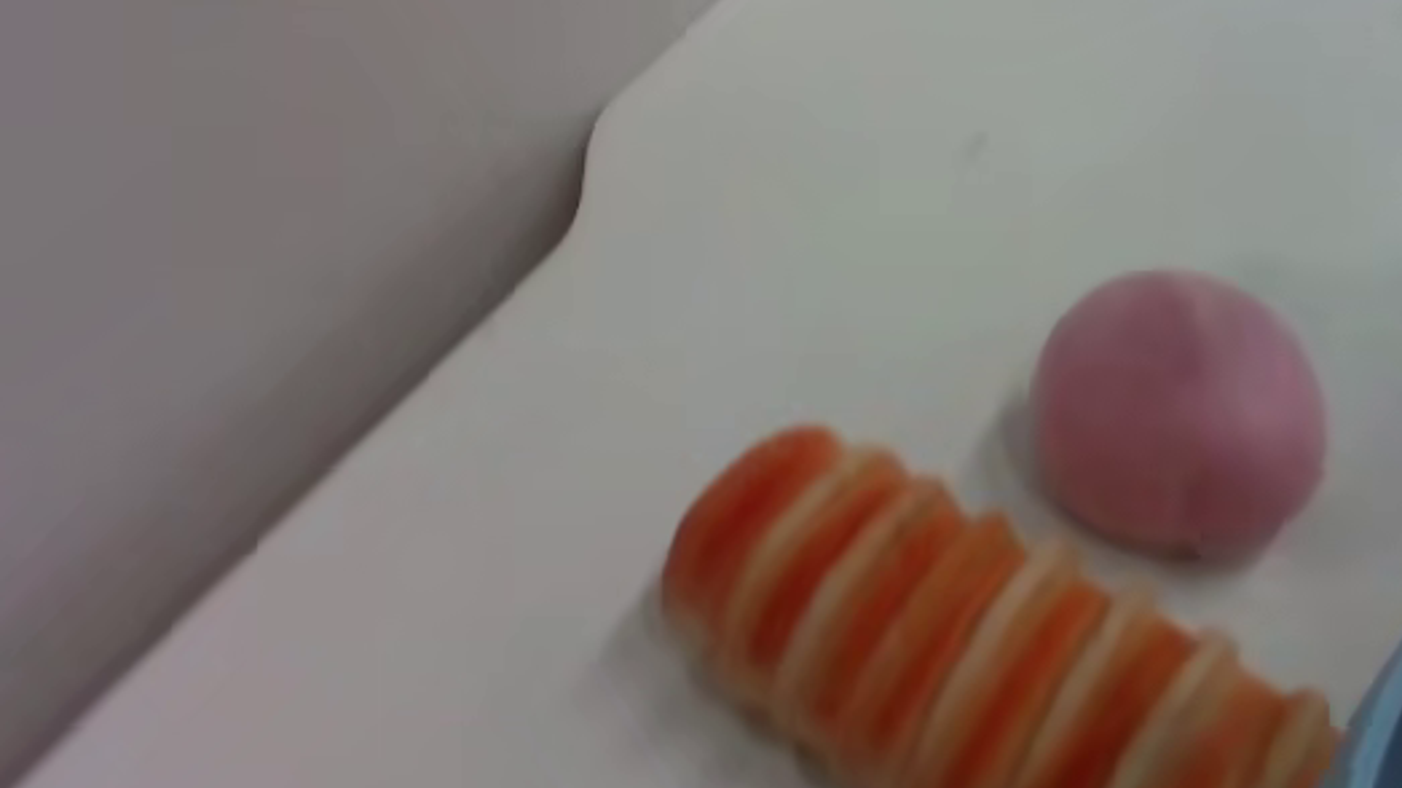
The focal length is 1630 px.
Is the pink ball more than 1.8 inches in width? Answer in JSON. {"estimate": true}
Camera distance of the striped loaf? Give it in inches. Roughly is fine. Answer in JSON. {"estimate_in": 12}
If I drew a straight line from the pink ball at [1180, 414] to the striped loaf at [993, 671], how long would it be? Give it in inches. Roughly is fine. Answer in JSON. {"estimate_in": 3}
